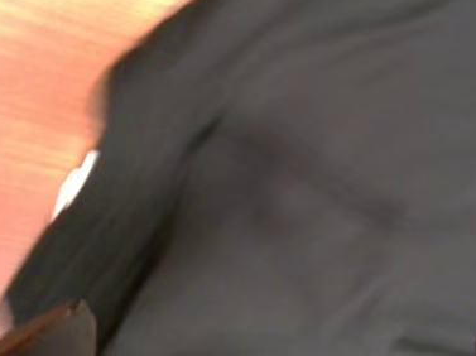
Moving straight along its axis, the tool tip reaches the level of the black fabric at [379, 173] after 18.0 cm.
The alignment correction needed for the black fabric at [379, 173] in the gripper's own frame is 6.1 cm to the right and 4.6 cm down.
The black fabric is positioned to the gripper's right.
